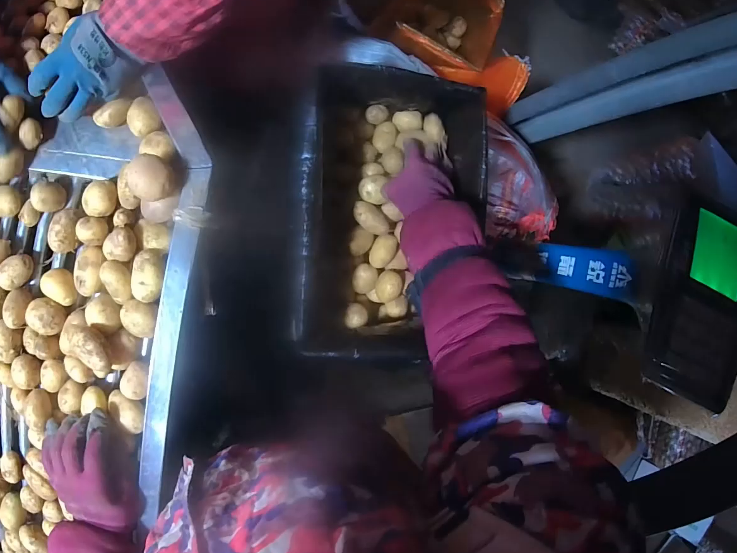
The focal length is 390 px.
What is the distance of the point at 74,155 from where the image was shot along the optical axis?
1.088ft

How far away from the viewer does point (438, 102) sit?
1.919ft

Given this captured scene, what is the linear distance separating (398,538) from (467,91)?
21.38 inches

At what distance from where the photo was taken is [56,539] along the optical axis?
23.1 centimetres

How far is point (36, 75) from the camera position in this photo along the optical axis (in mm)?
236

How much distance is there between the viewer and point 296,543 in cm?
15.1

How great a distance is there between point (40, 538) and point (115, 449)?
228 mm

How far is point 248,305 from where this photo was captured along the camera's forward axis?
824 mm

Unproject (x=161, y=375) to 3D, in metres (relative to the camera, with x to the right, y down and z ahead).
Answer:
(-0.195, 0.096, 0.324)

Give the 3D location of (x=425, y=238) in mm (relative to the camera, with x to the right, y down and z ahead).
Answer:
(68, -44, 453)

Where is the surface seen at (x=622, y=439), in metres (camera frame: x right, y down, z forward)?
(1.170, 0.682, 1.334)

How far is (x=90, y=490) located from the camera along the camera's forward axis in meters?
0.264

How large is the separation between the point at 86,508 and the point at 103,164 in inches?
14.98

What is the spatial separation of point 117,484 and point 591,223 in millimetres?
1558

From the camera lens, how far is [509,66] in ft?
2.320

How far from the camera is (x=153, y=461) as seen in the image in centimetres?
32.0

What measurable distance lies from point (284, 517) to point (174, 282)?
0.816ft
